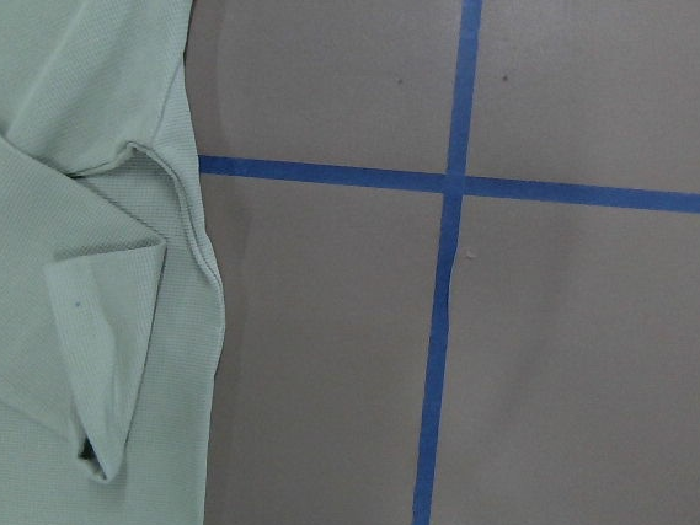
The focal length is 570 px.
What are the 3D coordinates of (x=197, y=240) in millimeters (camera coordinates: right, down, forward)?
(-80, -12, 299)

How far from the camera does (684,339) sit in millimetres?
289

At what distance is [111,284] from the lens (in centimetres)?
31.1

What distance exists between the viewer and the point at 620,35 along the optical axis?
289 mm

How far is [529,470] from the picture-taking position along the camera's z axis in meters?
0.298

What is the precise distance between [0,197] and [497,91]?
27.5 centimetres

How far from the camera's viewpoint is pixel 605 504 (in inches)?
11.61

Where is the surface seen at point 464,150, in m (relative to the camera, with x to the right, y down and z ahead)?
(0.060, -0.059, 0.298)

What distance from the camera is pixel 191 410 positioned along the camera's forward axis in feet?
1.029

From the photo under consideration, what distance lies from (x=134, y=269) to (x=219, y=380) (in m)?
0.075

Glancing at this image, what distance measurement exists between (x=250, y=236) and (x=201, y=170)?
1.79 inches

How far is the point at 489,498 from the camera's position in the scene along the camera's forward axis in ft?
0.986

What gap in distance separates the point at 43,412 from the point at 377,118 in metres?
0.245

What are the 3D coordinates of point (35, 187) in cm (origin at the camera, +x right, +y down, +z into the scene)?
(-17.1, -4.1, 31.3)

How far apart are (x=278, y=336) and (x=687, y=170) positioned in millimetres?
230

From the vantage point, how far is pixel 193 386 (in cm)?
31.3

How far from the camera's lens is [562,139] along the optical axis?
0.293 meters

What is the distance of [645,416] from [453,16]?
0.232 meters
